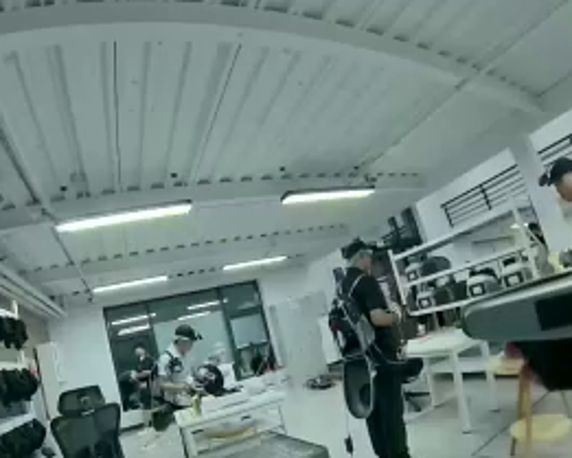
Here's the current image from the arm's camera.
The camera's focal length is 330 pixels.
In this image, the depth of the surface at 321,77 is roughly 2.4 m.
The estimated depth of the surface at 220,110 from the camera is 2.4 m.
The surface at 498,99 sits 2.8 m from the camera.
Along the camera's viewing axis, the surface at 389,452 is 2.0 m out.
A string stretched from the surface at 358,73 to the surface at 389,452 would measure 2.8 m.
The surface at 358,73 is at a depth of 2.5 m.
The distance from the camera to the surface at 456,426 is 2.5 m.
Along the camera's viewing axis, the surface at 31,110 is 1.7 m out.
